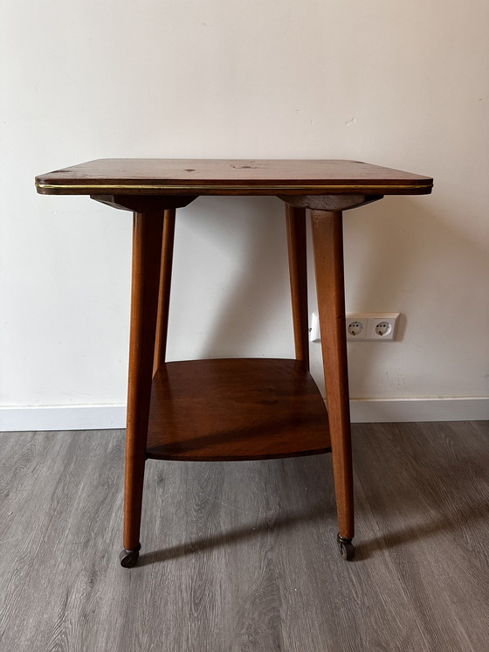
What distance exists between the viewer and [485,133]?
3.44 ft

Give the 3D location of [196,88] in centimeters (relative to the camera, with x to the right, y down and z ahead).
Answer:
(-10, -48, 98)

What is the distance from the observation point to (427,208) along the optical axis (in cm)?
111

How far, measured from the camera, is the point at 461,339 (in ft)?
4.05

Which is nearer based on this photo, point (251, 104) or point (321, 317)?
point (321, 317)

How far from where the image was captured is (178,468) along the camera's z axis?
3.61ft

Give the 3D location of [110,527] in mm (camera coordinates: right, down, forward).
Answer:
(-260, 390, 940)

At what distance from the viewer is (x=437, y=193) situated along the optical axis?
1096mm

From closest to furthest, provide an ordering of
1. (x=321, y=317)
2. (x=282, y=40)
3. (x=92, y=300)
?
(x=321, y=317) < (x=282, y=40) < (x=92, y=300)

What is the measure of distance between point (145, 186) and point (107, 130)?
454 millimetres

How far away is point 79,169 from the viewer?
2.39ft

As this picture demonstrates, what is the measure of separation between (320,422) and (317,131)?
60 cm

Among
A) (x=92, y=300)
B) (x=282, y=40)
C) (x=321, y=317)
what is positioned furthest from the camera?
(x=92, y=300)

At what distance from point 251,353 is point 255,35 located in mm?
695

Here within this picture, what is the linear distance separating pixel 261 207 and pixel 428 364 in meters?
0.59

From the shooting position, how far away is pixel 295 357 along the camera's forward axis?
1199 millimetres

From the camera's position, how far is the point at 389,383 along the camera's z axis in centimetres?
127

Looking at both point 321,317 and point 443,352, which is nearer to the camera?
point 321,317

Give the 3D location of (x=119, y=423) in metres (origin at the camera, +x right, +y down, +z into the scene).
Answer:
(-0.32, 0.25, 1.24)

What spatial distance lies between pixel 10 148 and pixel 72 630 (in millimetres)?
903

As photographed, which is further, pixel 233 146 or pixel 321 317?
pixel 233 146

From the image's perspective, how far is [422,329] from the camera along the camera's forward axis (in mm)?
1214

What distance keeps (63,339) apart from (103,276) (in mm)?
192
